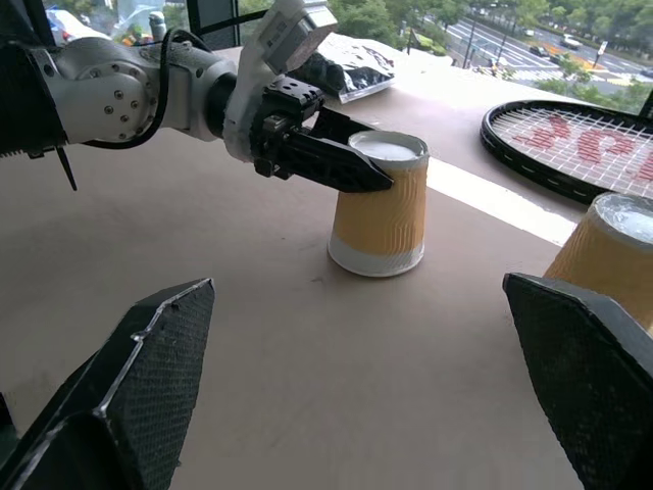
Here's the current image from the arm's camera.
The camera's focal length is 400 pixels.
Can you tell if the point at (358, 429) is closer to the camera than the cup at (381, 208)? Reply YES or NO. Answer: YES
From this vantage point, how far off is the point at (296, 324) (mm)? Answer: 250
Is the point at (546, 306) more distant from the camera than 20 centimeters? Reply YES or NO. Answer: NO
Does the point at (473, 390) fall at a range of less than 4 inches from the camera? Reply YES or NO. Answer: NO
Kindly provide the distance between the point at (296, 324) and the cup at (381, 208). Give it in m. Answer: 0.091
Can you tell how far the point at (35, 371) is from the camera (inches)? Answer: 8.5
